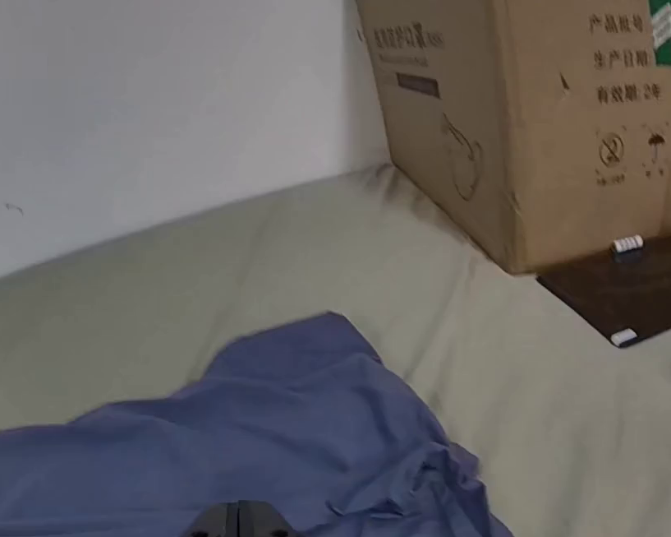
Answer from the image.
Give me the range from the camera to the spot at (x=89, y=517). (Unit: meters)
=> 0.326 m from the camera.
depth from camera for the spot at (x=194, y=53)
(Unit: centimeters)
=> Estimated at 93.8 cm.
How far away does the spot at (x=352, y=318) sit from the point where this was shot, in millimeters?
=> About 545 mm.
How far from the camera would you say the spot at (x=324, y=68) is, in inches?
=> Approximately 39.7 in.
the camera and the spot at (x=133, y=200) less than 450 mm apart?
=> No.
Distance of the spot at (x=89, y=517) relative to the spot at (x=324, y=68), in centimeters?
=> 97.8 cm
